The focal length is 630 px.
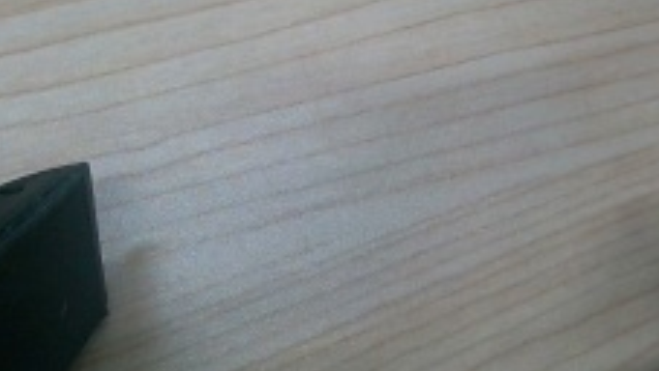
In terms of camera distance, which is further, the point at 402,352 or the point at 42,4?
the point at 42,4

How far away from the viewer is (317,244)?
106 mm

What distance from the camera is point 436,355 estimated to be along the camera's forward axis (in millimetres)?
99

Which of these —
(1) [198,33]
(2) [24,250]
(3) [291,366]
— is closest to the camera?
(2) [24,250]

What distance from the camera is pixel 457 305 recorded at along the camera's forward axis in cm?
10.3

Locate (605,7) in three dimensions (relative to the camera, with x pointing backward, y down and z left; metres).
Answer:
(-0.123, -0.036, -0.055)

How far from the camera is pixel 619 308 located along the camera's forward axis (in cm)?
10.2

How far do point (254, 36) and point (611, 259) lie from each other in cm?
7.7

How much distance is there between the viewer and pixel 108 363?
10.0cm

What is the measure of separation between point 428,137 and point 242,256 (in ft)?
0.13

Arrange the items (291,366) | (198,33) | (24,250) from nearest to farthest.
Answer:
(24,250) < (291,366) < (198,33)

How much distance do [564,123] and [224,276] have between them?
0.220 feet

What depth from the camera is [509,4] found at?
12.3 centimetres

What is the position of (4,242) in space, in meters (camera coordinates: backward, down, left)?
(-0.068, 0.006, 0.035)

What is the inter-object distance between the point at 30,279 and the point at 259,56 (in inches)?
2.53

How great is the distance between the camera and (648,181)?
0.362ft

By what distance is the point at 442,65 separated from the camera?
0.394 feet

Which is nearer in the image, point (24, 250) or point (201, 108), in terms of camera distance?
point (24, 250)

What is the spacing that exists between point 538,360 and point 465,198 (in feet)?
0.10

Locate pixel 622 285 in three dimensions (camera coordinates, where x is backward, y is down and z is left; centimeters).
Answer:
(-10.4, 1.7, -4.9)

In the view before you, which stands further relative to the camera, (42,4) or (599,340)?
(42,4)

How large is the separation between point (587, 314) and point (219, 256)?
2.41 inches

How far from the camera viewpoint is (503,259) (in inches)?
4.17
